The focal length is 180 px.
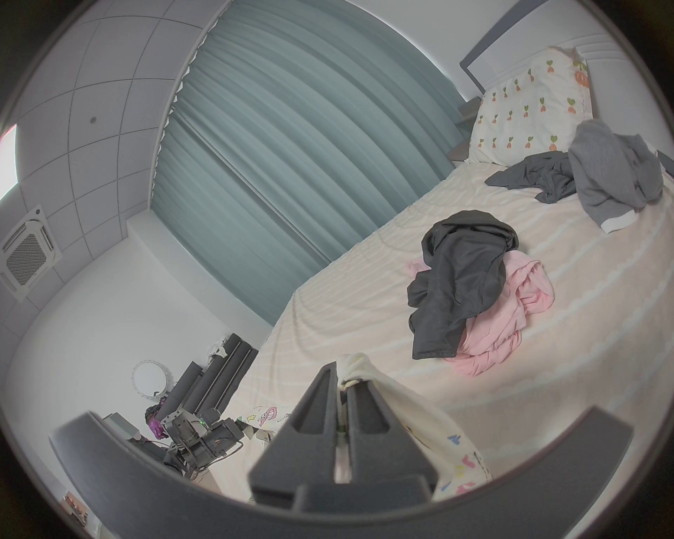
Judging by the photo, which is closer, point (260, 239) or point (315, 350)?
point (315, 350)

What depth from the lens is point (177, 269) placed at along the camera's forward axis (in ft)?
6.78

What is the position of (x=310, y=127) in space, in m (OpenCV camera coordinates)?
(-0.187, -1.039, 1.114)

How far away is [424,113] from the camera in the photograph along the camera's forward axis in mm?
939

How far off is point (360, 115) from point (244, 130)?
38.21 inches

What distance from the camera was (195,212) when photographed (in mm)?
1831

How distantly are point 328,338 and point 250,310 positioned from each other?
7.754ft

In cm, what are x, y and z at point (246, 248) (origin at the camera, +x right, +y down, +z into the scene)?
(-101.7, -23.5, 192.7)

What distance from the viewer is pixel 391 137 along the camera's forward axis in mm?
1043

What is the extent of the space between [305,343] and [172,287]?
8.554ft

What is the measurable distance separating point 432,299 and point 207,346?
2.90 metres

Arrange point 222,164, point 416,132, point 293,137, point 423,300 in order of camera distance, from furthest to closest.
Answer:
1. point 222,164
2. point 293,137
3. point 416,132
4. point 423,300

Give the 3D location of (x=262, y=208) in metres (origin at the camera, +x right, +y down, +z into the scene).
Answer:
(-0.689, -0.573, 1.575)

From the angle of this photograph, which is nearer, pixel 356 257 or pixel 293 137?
pixel 356 257

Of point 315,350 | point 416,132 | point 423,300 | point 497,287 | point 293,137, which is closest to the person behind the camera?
point 497,287

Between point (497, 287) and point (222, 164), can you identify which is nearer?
point (497, 287)

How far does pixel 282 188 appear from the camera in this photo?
143.6 centimetres

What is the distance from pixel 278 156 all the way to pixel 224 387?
2.62m

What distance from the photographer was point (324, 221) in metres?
1.52

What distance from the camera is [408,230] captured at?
77.1 cm

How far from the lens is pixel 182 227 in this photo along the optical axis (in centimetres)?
204.3

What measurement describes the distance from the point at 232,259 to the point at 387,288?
212.2 centimetres

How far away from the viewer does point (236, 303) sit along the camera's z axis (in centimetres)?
248.0
